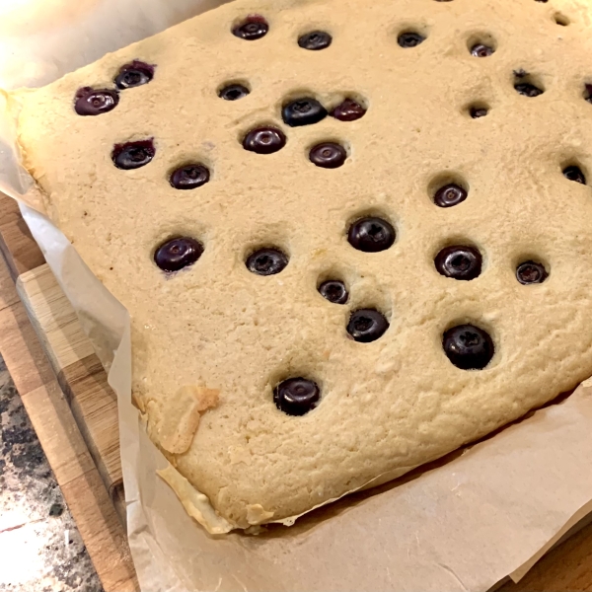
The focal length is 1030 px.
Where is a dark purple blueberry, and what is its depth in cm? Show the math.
Position in the image: (468, 346)
Edge pixels: (444, 335), (491, 357)
Apparent size = √((491 - 444)² + (357 - 335)²) = 52 px
True size ≈ 1.4 cm
Depth = focal length × true size / apparent size = 1030 × 1.4 / 52 = 27.7 cm
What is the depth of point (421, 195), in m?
0.305
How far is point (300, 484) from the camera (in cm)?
25.9
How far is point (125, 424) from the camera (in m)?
0.267
